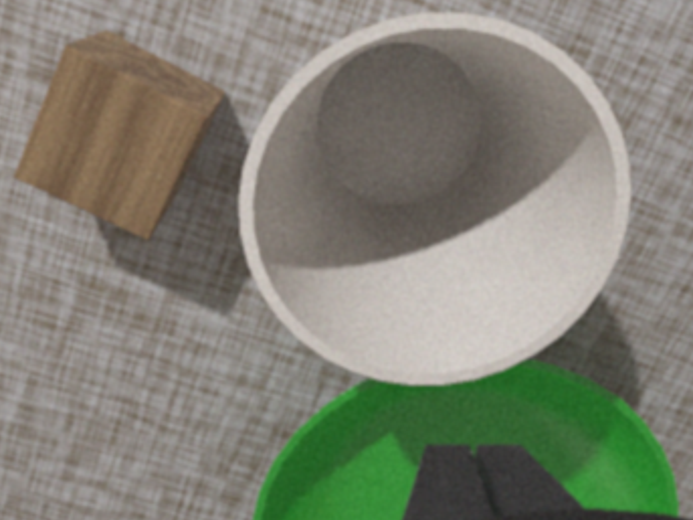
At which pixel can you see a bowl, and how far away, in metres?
(380, 444), 0.302 metres

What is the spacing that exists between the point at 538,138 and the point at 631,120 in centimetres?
7.1

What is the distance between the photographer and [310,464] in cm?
29.1

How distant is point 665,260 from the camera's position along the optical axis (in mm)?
279

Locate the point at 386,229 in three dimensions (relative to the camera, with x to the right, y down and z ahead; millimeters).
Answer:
(13, -10, 247)

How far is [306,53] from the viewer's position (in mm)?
247

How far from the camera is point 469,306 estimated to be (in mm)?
205

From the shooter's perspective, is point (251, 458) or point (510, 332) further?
point (251, 458)

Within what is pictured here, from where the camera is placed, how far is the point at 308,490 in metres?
0.30

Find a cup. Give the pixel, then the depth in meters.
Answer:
(435, 199), 0.260 meters

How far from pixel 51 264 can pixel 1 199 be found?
0.03 meters

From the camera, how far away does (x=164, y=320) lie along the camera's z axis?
284 mm

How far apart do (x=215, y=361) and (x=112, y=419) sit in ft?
0.16

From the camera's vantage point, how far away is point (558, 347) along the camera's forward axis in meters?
0.29

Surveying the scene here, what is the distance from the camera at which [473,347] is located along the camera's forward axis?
0.19 m

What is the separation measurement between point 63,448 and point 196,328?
7.7cm

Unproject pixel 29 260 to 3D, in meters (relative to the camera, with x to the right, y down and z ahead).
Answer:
(-0.114, 0.000, 0.273)

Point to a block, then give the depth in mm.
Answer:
(118,132), 213 mm
